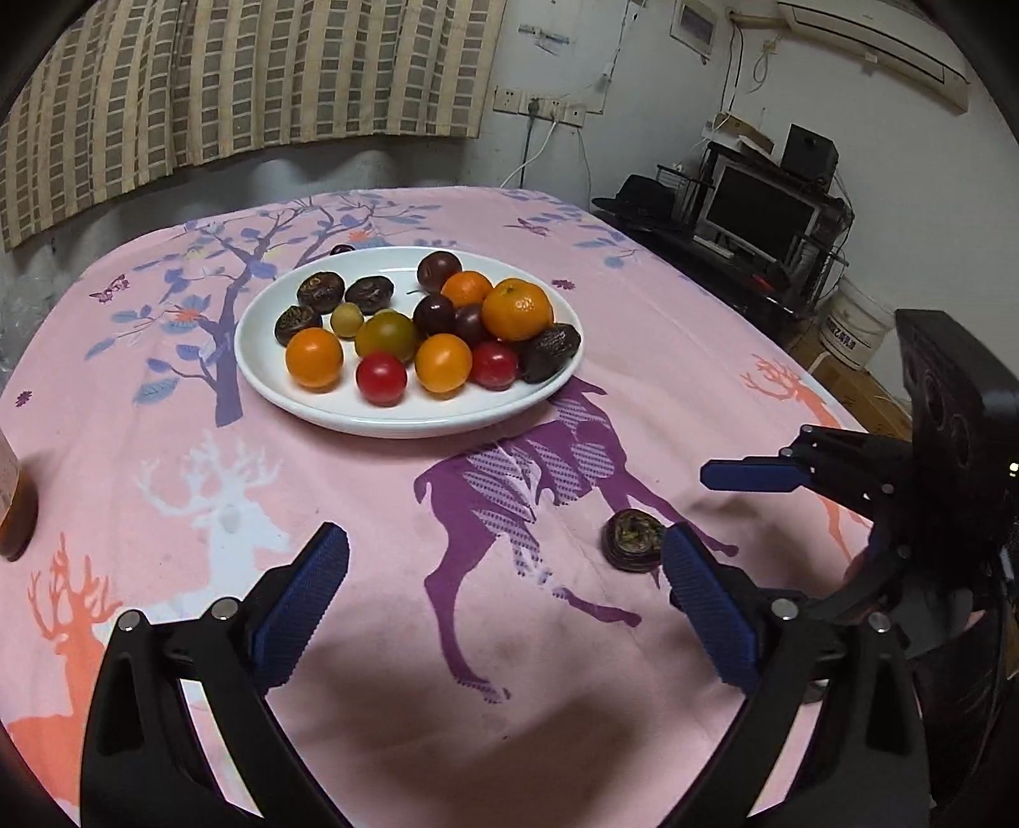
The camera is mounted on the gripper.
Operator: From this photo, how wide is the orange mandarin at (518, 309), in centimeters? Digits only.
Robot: 4.4
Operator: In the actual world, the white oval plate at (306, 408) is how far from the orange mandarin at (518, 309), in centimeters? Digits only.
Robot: 13.2
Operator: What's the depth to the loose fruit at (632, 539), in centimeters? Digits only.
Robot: 18.0
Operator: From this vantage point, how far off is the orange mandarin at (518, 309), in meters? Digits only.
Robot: 0.228
